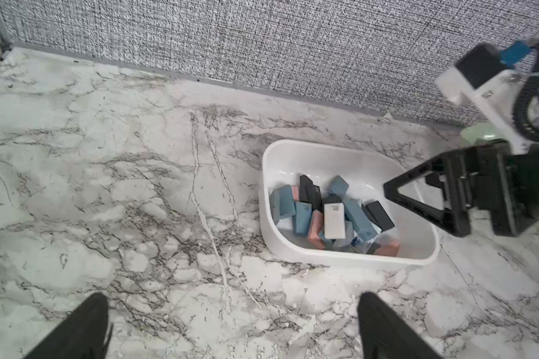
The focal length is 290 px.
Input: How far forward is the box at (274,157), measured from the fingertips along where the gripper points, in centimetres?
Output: 32.0
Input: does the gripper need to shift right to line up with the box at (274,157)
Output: Yes.
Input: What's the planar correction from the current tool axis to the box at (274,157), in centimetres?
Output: 7.3 to the right and 12.8 down
